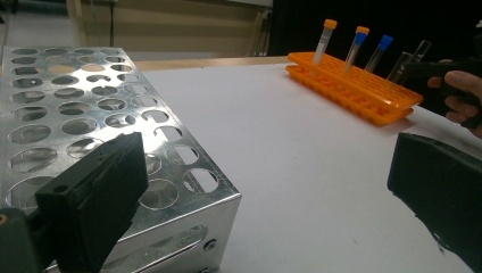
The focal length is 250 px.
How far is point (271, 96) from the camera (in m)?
0.437
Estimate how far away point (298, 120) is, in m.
0.383
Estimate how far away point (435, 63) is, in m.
0.410
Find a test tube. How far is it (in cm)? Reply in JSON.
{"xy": [330, 23], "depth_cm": 44.0}
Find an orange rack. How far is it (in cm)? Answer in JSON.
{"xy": [375, 99], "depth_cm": 40.1}
